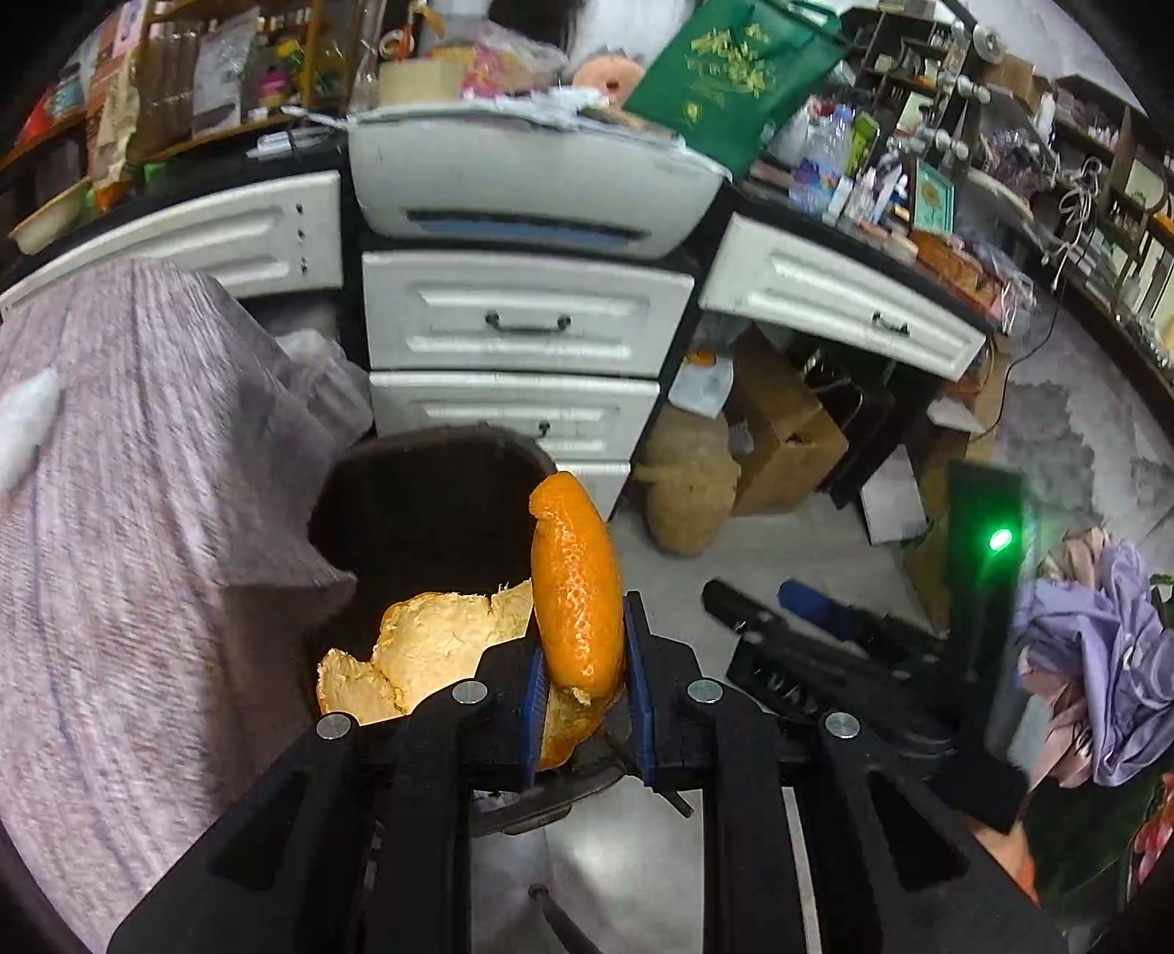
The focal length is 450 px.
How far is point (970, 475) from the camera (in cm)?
9.8
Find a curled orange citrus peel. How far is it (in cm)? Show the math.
Position in the image: (577, 587)
Edges: (532, 588), (621, 582)
Apparent size = √((621 − 532)² + (588 − 582)²) = 89 px
Real size ≈ 2.0 cm
Depth = focal length × real size / apparent size = 450 × 2.0 / 89 = 10.1 cm
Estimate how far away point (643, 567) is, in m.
0.948
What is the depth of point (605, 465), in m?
0.783
